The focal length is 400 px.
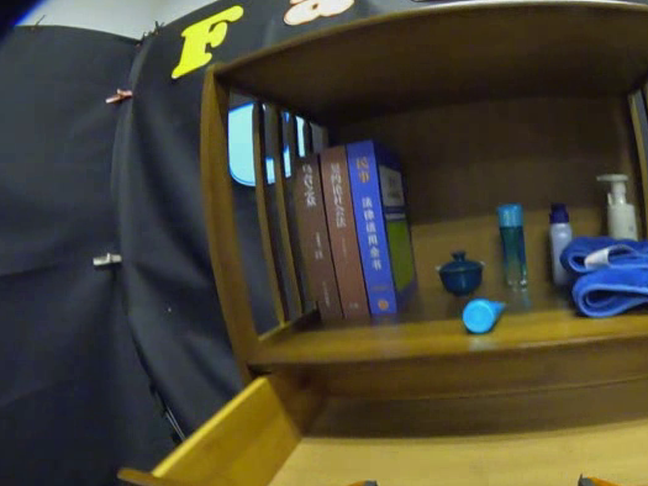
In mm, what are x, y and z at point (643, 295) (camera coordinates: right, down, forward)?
(296, 45, 290)

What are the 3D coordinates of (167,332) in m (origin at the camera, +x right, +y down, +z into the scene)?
(-0.554, 0.299, 1.283)

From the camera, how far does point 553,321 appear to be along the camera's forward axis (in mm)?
341

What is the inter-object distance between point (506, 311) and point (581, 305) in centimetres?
10.0

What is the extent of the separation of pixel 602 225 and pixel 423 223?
0.992 ft

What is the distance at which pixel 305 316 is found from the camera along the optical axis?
1.775 ft

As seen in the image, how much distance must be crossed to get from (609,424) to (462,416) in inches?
6.44

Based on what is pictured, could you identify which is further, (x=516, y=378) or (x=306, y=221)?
(x=306, y=221)

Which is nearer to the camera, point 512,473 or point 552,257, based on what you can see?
point 512,473

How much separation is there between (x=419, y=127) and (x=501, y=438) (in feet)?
1.886

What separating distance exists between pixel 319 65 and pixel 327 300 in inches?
14.17

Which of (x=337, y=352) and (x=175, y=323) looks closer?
(x=337, y=352)

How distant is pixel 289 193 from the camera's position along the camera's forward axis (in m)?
0.585

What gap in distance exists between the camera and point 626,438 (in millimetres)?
247

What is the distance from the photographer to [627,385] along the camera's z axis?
336 millimetres

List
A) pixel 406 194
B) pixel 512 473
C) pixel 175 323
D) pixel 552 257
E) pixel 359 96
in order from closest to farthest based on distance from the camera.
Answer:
pixel 512 473 < pixel 552 257 < pixel 359 96 < pixel 406 194 < pixel 175 323

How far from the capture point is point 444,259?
0.663m

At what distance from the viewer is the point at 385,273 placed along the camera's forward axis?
0.535 metres

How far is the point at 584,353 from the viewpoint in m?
0.369

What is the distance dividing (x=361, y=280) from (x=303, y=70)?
33.0 centimetres

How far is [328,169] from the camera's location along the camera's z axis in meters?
0.553

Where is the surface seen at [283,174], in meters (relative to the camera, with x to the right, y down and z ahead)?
(-0.061, -0.108, 0.555)

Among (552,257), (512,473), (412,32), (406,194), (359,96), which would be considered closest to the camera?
(512,473)
